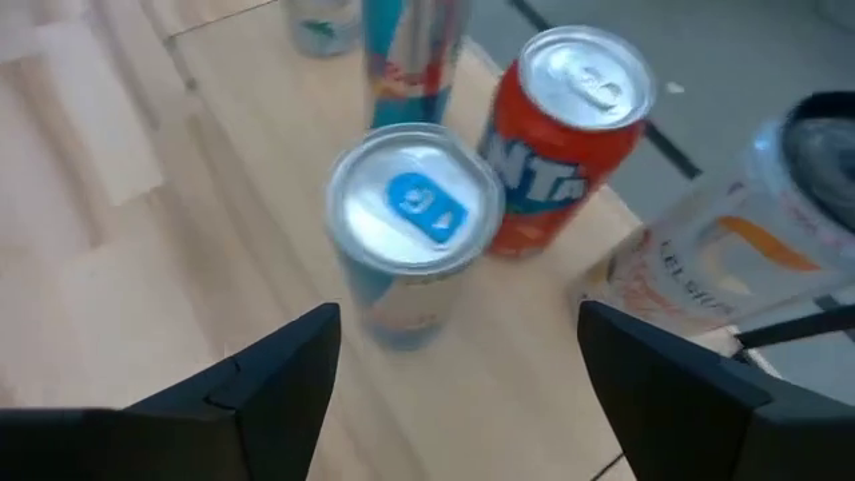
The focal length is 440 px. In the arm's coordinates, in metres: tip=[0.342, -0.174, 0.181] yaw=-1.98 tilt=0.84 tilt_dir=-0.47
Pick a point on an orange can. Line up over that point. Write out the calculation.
Orange can: at (568, 134)
Going straight down, the gripper lands at: (426, 396)
Offset right in the image ≈ 0.046 m
Offset up in the image ≈ 0.080 m
Image right, in the arm's axes = (cos(yaw), sin(yaw)) = (cos(-1.98), sin(-1.98)) = (-0.398, -0.917)
Image up, in the arm's axes = (-sin(yaw), cos(yaw)) = (0.917, -0.398)
Move = offset right × image right + offset up × image up = 0.046 × (-0.398, -0.917) + 0.080 × (0.917, -0.398) = (0.055, -0.074) m
New position = tip + move = (0.342, -0.174) + (0.055, -0.074) = (0.397, -0.248) m
Distance to move = √(0.055² + (-0.074)²) = 0.092 m
Already lined up (within 0.02 m)? 0.092 ≥ 0.02, so no
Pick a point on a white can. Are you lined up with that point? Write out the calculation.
White can: at (750, 254)
Going straight down, the gripper lands at: (426, 396)
Offset right in the image ≈ 0.095 m
Offset up in the image ≈ 0.026 m
Image right, in the arm's axes = (cos(yaw), sin(yaw)) = (cos(-1.98), sin(-1.98)) = (-0.398, -0.917)
Image up, in the arm's axes = (-sin(yaw), cos(yaw)) = (0.917, -0.398)
Move = offset right × image right + offset up × image up = 0.095 × (-0.398, -0.917) + 0.026 × (0.917, -0.398) = (-0.014, -0.097) m
New position = tip + move = (0.342, -0.174) + (-0.014, -0.097) = (0.328, -0.271) m
Distance to move = √((-0.014)² + (-0.097)²) = 0.098 m
Lined up (within 0.02 m)? 0.098 ≥ 0.02, so no
